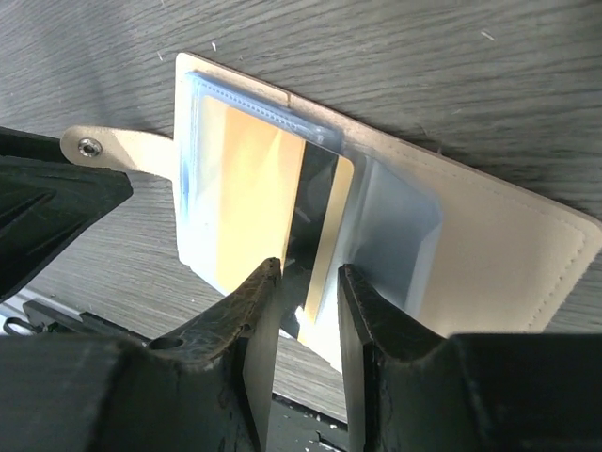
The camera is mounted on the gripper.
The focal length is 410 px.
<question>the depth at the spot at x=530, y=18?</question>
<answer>Around 3.6 inches.</answer>
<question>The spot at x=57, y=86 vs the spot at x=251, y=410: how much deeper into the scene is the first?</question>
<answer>6.1 inches more distance.</answer>
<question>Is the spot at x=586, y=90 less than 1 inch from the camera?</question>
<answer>Nope.</answer>
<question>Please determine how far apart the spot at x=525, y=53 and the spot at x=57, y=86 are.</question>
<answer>It comes to 9.7 inches.</answer>
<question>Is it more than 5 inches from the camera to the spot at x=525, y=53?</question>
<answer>Nope.</answer>
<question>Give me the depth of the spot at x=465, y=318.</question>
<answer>Approximately 5.0 inches.</answer>
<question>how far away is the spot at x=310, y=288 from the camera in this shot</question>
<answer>About 6.1 inches.</answer>
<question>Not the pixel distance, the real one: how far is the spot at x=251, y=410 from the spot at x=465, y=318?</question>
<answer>I get 3.0 inches.</answer>
